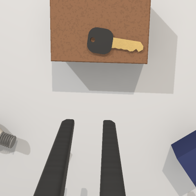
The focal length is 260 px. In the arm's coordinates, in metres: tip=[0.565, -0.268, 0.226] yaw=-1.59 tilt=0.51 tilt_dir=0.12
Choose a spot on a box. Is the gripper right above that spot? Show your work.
Box: at (99, 14)
Where the gripper would land: (109, 85)
Gap right in the image ≈ -0.006 m
Gap up in the image ≈ 0.064 m
Image right, in the arm's axes = (cos(yaw), sin(yaw)) = (cos(-1.59), sin(-1.59)) = (-0.019, -1.000)
Image up, in the arm's axes = (-sin(yaw), cos(yaw)) = (1.000, -0.019)
Move = gap right · image right + gap up · image up = -0.006 · (-0.019, -1.000) + 0.064 · (1.000, -0.019) = (0.064, 0.005) m
New position = tip + move = (0.565, -0.268) + (0.064, 0.005) = (0.629, -0.263) m
Length of the move = √(0.064² + 0.005²) = 0.064 m
Lined up (within 0.02 m)? 0.064 ≥ 0.02, so no
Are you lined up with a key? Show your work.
Key: at (109, 42)
Where the gripper would land: (109, 85)
Gap right in the image ≈ 0.003 m
Gap up in the image ≈ 0.042 m
Image right, in the arm's axes = (cos(yaw), sin(yaw)) = (cos(-1.59), sin(-1.59)) = (-0.019, -1.000)
Image up, in the arm's axes = (-sin(yaw), cos(yaw)) = (1.000, -0.019)
Move = gap right · image right + gap up · image up = 0.003 · (-0.019, -1.000) + 0.042 · (1.000, -0.019) = (0.042, -0.004) m
New position = tip + move = (0.565, -0.268) + (0.042, -0.004) = (0.607, -0.272) m
Length of the move = √(0.042² + (-0.004)²) = 0.042 m
Lined up (within 0.02 m)? 0.042 ≥ 0.02, so no
